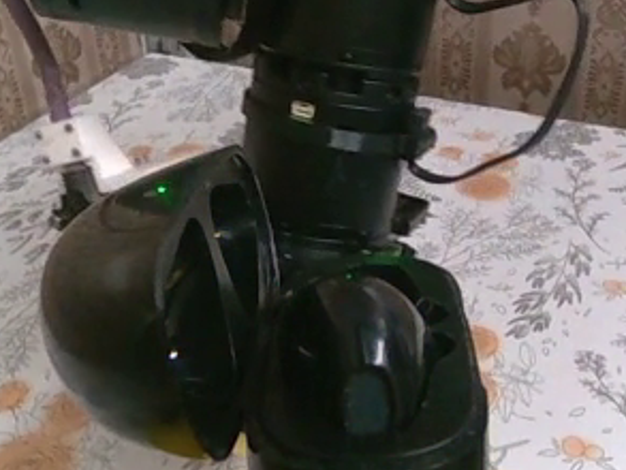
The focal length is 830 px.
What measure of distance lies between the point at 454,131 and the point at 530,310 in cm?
24.0

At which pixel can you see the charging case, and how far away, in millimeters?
(370,434), 62 millimeters

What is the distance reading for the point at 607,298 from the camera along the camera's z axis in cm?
49.9

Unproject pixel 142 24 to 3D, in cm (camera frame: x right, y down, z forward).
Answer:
(-5.3, -6.6, 26.1)

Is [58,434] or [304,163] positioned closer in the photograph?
[304,163]

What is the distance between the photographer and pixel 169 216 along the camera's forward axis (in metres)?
0.072

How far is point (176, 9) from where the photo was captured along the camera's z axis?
10.04 inches

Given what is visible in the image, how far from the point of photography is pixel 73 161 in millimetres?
296

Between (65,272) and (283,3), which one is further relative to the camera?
(283,3)

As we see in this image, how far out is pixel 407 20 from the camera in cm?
25.6

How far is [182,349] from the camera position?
0.064 meters

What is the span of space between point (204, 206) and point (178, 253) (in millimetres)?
11

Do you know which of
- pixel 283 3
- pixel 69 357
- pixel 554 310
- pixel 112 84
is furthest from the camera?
pixel 112 84

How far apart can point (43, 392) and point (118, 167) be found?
0.656 feet

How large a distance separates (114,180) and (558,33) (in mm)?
541

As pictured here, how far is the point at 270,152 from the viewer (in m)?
0.274

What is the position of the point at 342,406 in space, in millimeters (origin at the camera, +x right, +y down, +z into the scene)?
(2, 13, 62)

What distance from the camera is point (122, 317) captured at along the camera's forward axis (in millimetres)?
62
